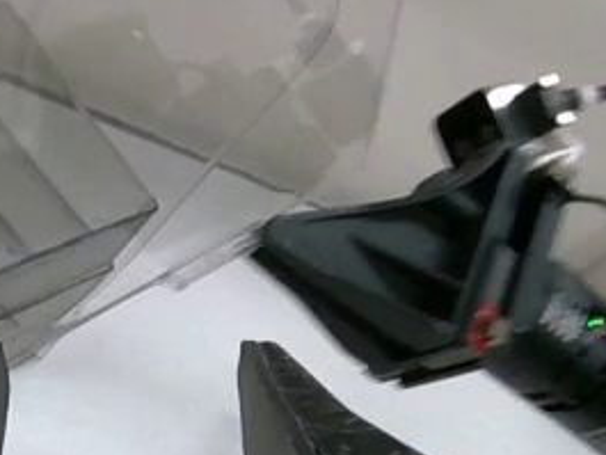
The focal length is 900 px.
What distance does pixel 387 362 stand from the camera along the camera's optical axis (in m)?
0.37

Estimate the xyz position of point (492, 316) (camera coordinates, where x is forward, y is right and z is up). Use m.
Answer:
(0.350, 0.070, -0.034)

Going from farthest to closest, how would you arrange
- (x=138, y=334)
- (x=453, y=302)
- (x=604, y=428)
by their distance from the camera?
(x=138, y=334) > (x=604, y=428) > (x=453, y=302)

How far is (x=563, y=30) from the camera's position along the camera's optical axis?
33.68 inches

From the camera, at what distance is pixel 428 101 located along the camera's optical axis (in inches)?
34.93

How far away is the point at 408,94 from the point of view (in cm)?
87.4

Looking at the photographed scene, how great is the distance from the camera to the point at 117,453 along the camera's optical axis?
0.55 metres

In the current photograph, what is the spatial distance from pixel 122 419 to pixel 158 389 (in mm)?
43

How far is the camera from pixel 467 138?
1.451 feet

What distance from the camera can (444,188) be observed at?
0.39m

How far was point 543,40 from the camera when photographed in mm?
857

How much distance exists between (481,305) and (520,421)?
582 mm

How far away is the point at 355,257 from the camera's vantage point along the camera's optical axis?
0.35 m

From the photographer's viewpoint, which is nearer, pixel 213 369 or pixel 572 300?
pixel 572 300

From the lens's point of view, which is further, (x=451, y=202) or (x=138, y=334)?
(x=138, y=334)

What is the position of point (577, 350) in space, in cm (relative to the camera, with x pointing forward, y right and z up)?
(38.4, 11.0, -5.1)

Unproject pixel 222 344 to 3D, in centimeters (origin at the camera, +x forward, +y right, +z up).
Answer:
(68.1, -6.2, -8.9)

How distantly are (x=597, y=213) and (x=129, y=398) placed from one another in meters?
0.68

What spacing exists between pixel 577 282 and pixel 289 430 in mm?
313

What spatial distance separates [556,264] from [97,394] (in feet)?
1.04

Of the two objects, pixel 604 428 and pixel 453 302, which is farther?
pixel 604 428

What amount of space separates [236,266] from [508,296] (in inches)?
16.45

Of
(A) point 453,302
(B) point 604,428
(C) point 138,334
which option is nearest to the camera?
(A) point 453,302
